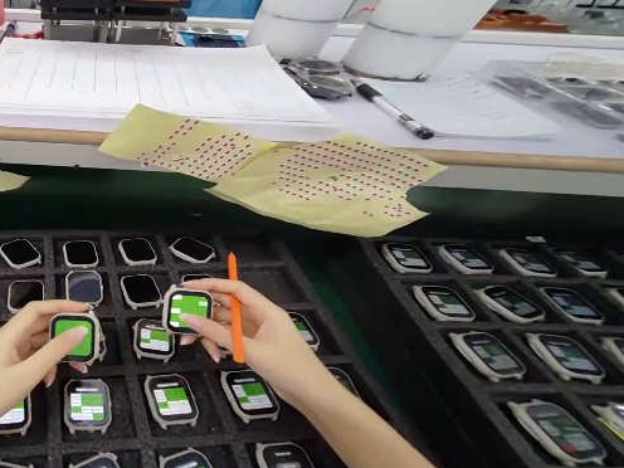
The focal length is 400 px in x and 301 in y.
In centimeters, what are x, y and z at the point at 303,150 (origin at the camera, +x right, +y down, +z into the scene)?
(-0.4, -8.5, 35.1)

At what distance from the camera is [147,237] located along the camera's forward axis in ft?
1.57

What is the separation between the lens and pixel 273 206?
0.41 m

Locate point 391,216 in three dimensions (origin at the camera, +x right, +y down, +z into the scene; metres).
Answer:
(0.063, -0.023, 0.457)

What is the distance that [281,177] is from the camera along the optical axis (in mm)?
379

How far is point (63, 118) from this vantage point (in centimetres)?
26.3

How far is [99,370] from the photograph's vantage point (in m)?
0.33

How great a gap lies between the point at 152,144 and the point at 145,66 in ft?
0.52

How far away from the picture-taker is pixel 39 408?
0.929ft

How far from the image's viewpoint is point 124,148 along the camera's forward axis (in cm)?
28.7

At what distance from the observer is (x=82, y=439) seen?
0.28 m

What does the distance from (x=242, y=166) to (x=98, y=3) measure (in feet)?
0.96

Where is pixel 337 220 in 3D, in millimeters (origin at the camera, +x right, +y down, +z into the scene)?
(22, -18, 451)

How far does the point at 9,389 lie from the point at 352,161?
34.1 cm

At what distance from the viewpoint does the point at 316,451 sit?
37.7 cm
